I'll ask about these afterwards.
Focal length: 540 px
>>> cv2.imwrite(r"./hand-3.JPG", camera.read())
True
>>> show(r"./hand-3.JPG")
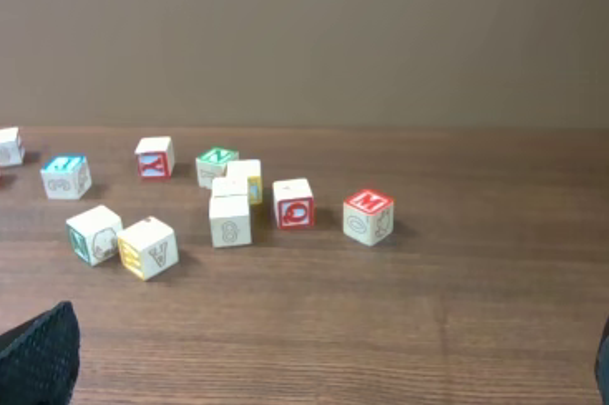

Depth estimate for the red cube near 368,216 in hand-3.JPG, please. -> Close to 415 mm.
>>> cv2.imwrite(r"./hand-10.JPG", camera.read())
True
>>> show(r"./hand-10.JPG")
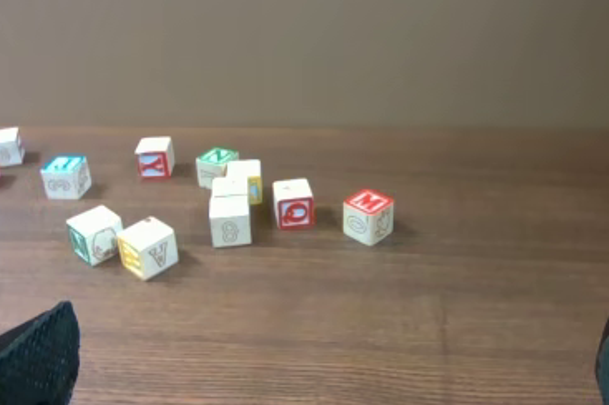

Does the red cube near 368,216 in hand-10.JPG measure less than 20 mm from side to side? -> no
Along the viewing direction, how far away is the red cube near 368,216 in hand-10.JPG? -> 415 mm, roughly.
